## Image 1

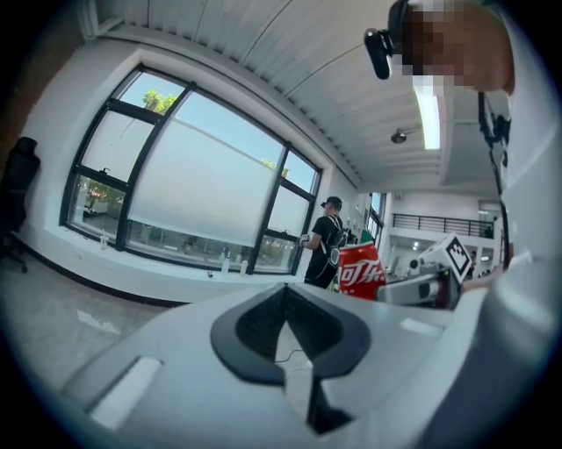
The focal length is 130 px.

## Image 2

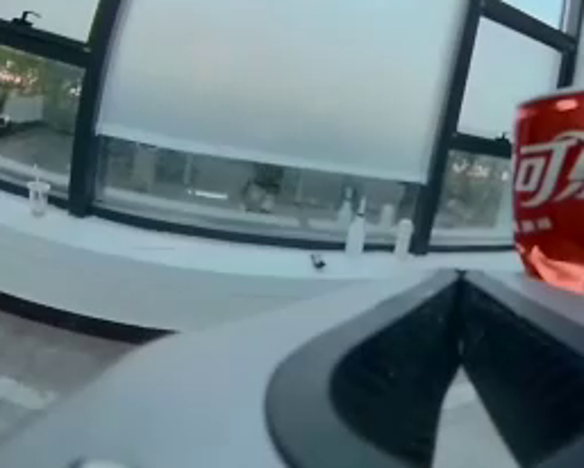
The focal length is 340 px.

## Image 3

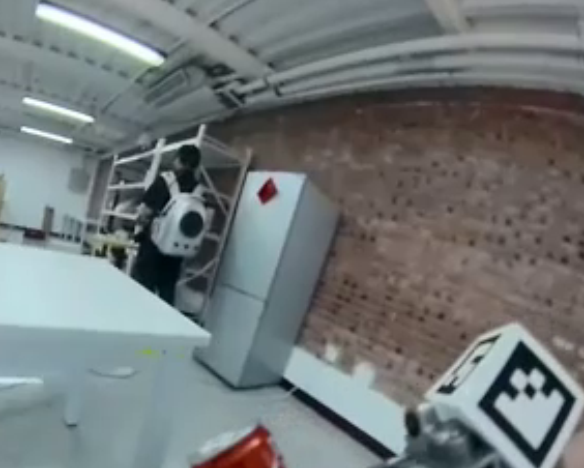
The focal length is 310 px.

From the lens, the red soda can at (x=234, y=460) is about 0.13 m away.
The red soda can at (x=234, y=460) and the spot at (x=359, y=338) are 2.01 m apart.
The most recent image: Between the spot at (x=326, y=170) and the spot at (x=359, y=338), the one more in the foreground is the spot at (x=359, y=338).
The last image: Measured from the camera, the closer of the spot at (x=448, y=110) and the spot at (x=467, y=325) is the spot at (x=467, y=325).
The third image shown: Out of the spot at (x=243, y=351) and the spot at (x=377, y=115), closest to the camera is the spot at (x=243, y=351).
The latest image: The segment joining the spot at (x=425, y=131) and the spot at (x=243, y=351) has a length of 1.90 m.
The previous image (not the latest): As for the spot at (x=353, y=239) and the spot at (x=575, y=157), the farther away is the spot at (x=353, y=239).
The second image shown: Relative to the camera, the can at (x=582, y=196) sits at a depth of 0.12 m.
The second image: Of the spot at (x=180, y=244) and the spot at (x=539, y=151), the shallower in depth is the spot at (x=539, y=151).
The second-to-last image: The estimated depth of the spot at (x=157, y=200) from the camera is 1.68 m.
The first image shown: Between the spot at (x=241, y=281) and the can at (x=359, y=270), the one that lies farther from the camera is the spot at (x=241, y=281).
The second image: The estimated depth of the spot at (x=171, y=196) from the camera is 1.67 m.
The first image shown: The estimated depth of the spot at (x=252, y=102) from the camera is 1.29 m.
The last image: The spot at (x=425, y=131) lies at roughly 2.18 m from the camera.
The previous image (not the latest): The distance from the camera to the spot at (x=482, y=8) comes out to 1.30 m.
